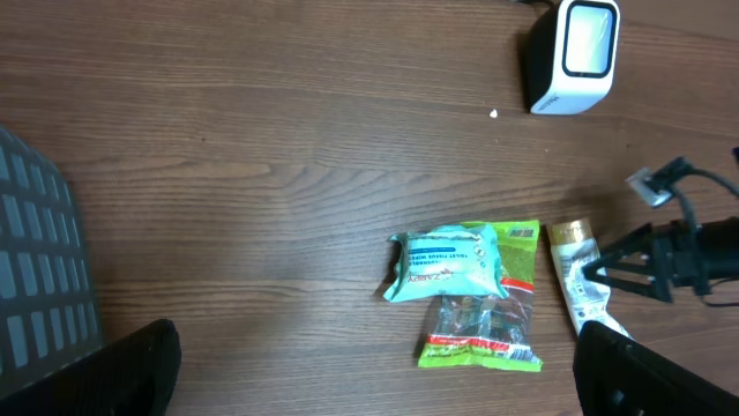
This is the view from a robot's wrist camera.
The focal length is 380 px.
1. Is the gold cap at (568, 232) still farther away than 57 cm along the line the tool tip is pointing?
no
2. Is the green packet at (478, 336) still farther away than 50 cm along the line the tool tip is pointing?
no
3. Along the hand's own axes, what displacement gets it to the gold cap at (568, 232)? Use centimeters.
right by 23.3, down by 14.8, forward by 31.4
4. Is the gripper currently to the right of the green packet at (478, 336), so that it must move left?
no
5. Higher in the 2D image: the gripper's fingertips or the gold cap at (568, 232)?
the gold cap at (568, 232)
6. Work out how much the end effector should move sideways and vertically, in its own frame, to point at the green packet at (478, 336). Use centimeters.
right by 11.6, down by 23.1
